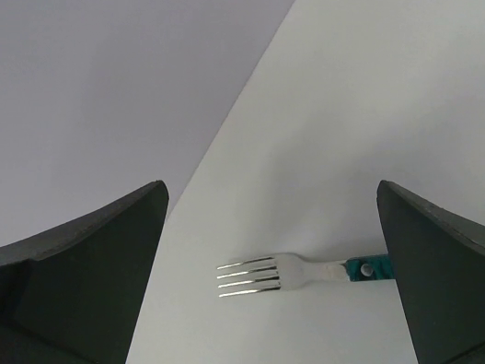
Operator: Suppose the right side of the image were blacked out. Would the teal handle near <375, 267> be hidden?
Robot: yes
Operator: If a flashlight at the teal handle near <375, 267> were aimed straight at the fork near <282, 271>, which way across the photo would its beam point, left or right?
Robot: left
